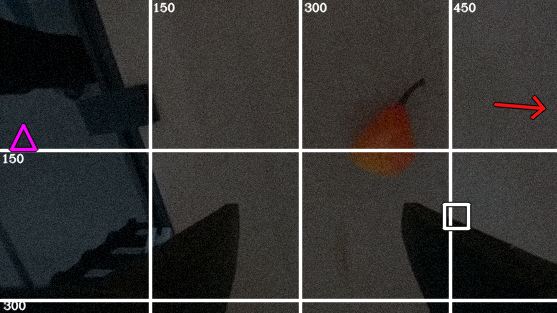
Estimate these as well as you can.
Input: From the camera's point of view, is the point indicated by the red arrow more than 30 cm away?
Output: No
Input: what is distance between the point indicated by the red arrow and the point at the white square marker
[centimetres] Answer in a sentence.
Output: The 3D distance between the point indicated by the red arrow and the point at the white square marker comes to 7.0 cm.
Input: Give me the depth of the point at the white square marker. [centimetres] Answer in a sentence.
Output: The camera is separated from the point at the white square marker by 19.2 cm.
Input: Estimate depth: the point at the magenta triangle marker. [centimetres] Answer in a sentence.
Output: The distance between the lens and the point at the magenta triangle marker is 132.4 cm.
